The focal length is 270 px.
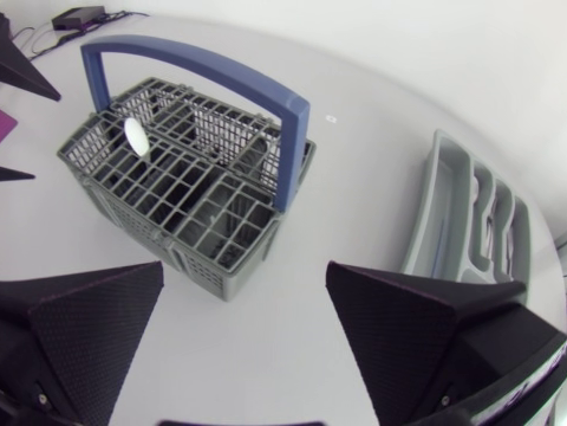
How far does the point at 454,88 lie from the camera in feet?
1.753

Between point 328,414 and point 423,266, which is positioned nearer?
point 328,414

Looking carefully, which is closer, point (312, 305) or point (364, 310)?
point (364, 310)

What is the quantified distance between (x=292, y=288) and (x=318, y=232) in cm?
8.0

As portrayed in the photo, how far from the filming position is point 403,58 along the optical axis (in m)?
0.539

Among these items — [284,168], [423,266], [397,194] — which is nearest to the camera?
[284,168]

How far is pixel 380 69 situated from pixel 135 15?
2.670ft

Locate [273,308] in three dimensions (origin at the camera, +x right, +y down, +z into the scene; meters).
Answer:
(-0.009, 0.104, 0.282)

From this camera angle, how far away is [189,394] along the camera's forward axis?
0.217 meters

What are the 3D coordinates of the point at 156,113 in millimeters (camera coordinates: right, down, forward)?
(-133, -106, 249)

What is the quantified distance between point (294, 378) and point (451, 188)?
0.405 m

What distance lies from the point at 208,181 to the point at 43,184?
0.316 m

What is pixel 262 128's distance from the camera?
246 mm

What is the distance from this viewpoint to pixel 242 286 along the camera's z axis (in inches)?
11.27

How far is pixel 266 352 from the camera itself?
0.256m

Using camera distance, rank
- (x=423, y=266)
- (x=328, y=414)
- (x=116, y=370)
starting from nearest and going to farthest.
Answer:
(x=116, y=370)
(x=328, y=414)
(x=423, y=266)

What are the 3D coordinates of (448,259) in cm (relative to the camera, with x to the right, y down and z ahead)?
(24.0, 6.9, 33.3)

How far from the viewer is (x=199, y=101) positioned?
0.258 metres

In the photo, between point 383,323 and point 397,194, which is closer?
point 383,323

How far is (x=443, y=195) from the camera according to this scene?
416 mm

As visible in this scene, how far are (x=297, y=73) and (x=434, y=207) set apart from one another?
15.05 inches

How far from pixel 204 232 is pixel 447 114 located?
0.686 meters

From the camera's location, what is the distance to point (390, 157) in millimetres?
437
